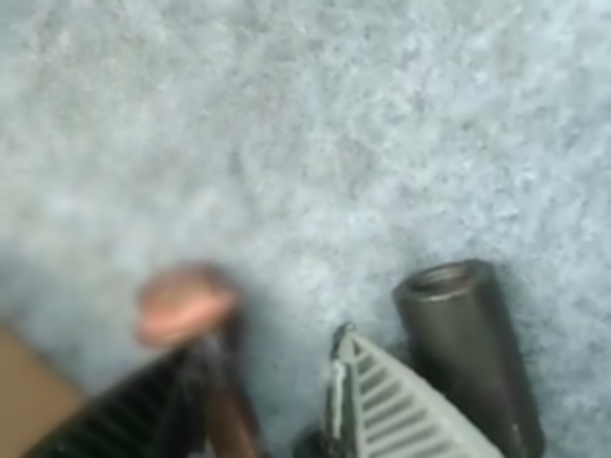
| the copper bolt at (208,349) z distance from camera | 0.127 metres |
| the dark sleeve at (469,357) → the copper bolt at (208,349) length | 0.045 metres |
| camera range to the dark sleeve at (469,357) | 0.120 metres |
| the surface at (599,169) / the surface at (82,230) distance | 0.094 metres |
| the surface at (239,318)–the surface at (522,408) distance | 0.052 metres |
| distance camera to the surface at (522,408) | 0.123 metres |
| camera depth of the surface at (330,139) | 0.129 metres |
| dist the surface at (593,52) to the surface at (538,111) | 0.013 metres |
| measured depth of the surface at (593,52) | 0.126 metres |
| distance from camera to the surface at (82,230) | 0.132 metres |
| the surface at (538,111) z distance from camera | 0.128 metres |
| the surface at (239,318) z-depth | 0.134 metres |
